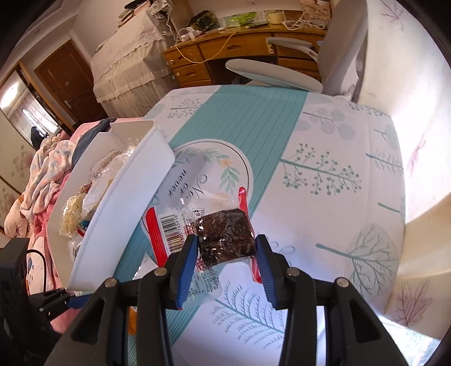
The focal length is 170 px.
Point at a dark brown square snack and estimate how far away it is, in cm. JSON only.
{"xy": [224, 233], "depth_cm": 11.9}
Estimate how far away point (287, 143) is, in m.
0.25
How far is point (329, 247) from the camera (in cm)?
16.8
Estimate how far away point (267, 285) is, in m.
0.08
